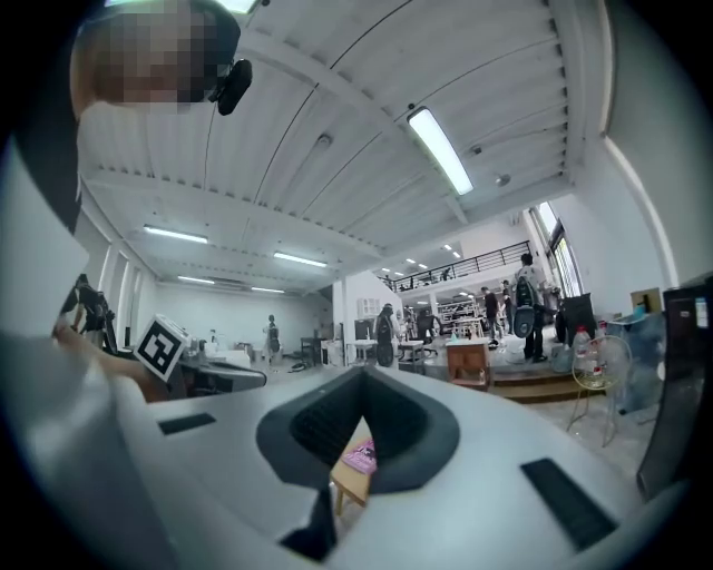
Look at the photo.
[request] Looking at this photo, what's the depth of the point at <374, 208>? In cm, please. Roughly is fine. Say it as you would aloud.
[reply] two hundred forty-nine centimetres
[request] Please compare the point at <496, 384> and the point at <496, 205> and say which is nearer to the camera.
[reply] the point at <496, 384>
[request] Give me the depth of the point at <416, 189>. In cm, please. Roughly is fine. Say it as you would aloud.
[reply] two hundred ten centimetres
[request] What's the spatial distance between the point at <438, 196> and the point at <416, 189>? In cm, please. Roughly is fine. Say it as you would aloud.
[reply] forty-two centimetres
